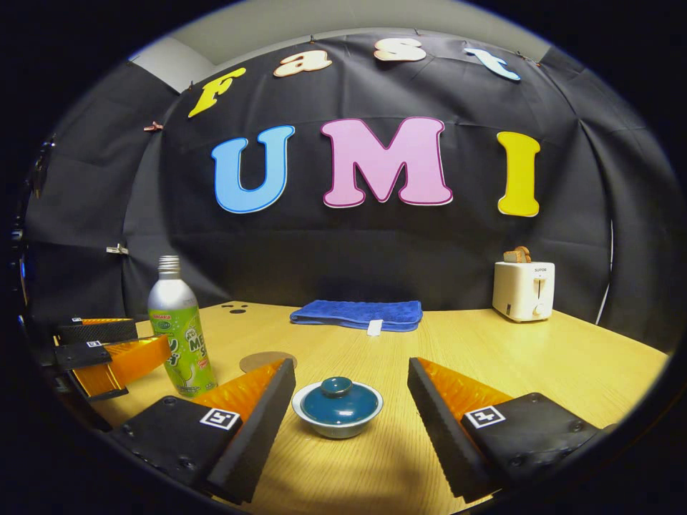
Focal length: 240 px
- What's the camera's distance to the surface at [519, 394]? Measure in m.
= 0.174
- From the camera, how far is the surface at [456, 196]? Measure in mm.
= 592
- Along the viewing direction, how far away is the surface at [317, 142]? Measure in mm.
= 631
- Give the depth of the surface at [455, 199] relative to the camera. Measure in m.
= 0.595
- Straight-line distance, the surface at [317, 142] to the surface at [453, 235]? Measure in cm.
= 52.7
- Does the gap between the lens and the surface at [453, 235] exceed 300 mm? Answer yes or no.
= Yes.
